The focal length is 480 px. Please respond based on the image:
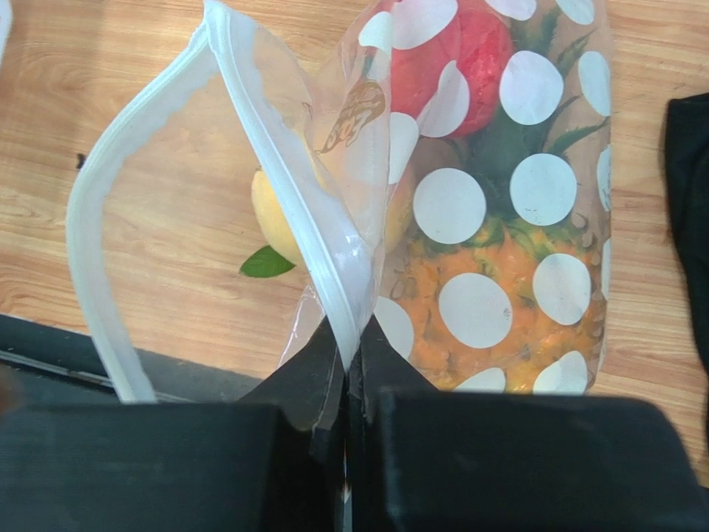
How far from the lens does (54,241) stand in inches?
13.21

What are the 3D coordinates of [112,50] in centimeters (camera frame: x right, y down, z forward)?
(-15.9, -14.2, 30.8)

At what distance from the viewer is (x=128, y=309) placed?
1.098 feet

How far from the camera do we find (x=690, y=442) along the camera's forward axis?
0.291 m

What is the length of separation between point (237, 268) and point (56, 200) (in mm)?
141

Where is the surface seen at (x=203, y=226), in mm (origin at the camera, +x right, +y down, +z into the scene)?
(-101, -27, 317)

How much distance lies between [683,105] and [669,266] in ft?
0.295

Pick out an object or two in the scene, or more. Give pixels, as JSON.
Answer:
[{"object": "green sprig", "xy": [521, 138]}, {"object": "yellow fruit", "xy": [272, 216]}, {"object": "red berry", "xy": [470, 49]}, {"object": "spotted bag", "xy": [503, 211]}]

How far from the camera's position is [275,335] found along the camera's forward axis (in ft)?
1.054

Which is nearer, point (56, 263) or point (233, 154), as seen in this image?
point (233, 154)

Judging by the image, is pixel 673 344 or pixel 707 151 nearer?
pixel 707 151

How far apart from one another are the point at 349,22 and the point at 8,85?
241mm

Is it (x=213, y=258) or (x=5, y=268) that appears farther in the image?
(x=5, y=268)

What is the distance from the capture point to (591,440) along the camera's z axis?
3.2 centimetres

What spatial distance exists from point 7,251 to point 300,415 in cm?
36.9

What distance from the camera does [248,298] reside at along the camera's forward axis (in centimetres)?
32.0

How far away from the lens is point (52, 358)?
352 millimetres

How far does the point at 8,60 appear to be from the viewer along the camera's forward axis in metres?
0.320
